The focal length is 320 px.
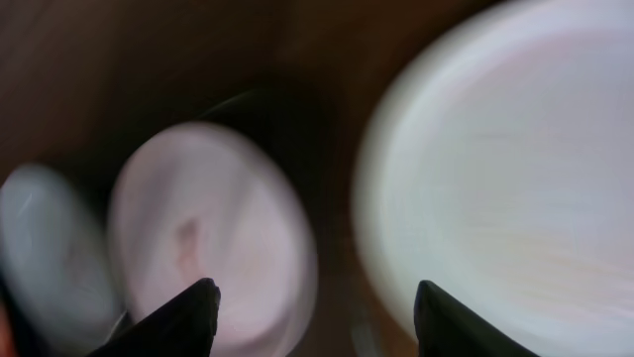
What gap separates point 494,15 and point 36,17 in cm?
42.8

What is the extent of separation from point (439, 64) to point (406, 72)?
0.76 inches

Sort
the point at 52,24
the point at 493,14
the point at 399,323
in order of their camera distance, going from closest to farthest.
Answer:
the point at 493,14 → the point at 399,323 → the point at 52,24

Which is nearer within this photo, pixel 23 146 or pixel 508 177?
pixel 508 177

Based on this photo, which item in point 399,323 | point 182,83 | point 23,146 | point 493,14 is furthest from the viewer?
point 23,146

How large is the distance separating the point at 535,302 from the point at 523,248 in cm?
2.8

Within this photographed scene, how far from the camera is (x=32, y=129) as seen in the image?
362mm

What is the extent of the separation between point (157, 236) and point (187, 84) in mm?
131

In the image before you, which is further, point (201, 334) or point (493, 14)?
point (493, 14)

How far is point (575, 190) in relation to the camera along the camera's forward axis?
0.150m

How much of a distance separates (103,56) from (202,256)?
0.679 ft

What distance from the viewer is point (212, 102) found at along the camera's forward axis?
24.3cm

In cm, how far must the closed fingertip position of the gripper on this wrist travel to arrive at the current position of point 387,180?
10.4

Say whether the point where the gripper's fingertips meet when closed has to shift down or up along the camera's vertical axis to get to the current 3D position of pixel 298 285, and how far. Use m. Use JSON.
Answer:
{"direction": "down", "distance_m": 0.040}

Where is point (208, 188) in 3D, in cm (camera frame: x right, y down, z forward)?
(-8.0, 0.9, 24.5)

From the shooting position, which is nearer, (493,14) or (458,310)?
(458,310)

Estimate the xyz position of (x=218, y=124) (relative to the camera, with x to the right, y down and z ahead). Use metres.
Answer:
(-0.071, -0.039, 0.239)

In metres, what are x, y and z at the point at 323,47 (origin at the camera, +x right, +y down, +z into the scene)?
(0.006, -0.081, 0.199)

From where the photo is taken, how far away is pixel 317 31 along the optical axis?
0.656ft

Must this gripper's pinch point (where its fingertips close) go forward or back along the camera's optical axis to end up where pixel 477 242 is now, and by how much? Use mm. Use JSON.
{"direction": "forward", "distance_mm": 75}

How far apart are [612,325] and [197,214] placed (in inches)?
10.14

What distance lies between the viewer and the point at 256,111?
226mm

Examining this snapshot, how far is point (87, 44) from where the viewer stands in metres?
0.302

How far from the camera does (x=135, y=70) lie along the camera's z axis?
10.89 inches

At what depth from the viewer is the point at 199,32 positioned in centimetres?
24.1

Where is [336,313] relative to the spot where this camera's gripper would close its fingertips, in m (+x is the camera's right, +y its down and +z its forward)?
(0.015, 0.056, 0.119)

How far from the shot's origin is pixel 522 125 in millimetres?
156
